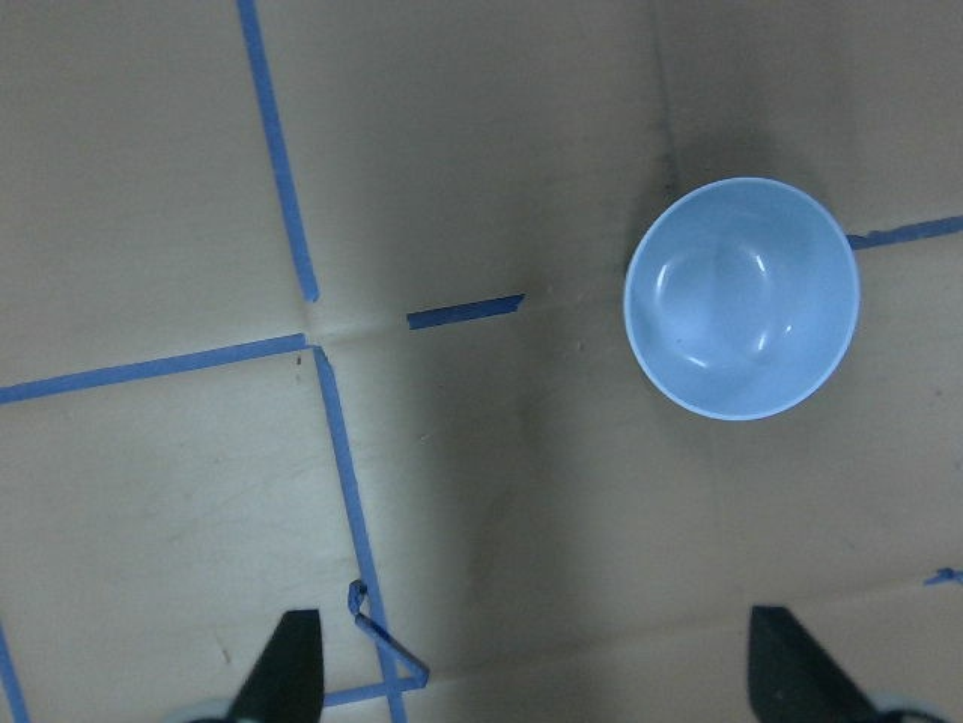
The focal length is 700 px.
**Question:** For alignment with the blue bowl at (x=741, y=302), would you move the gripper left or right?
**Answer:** right

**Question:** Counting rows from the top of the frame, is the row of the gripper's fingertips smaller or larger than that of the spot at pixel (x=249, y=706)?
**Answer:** smaller

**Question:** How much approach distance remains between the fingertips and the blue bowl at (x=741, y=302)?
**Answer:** 11.0 inches

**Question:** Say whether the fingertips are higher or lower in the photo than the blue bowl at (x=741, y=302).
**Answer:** lower

